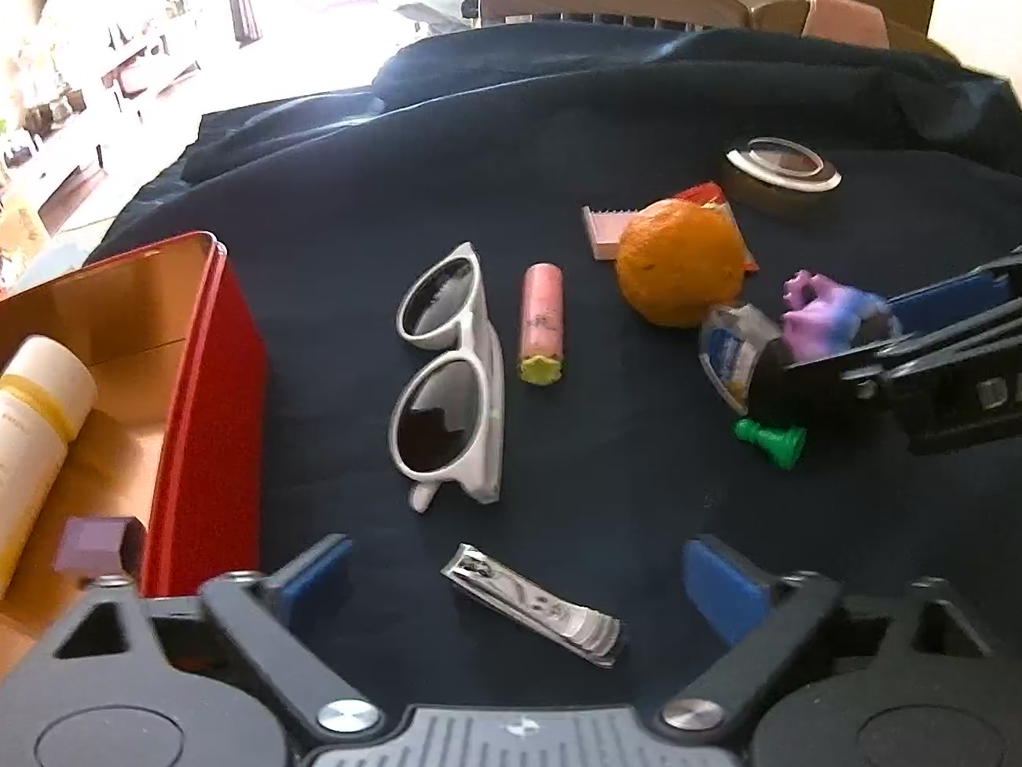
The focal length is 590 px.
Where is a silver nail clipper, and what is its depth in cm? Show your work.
Location: (536, 604)
Endpoints: (449, 563), (621, 650)
Size in pixels = sqrt((621 - 449)^2 + (650 - 563)^2) = 193 px
True size: about 5.6 cm
Depth = focal length * true size / size in pixels = 590 * 5.6 / 193 = 17.1 cm
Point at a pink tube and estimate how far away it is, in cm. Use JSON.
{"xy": [543, 321], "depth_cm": 23.1}
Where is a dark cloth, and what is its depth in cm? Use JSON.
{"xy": [606, 115], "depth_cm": 32.0}
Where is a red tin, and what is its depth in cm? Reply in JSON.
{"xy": [202, 382], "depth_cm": 16.2}
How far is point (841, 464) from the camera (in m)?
0.196
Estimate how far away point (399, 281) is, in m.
0.272
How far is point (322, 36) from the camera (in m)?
3.289
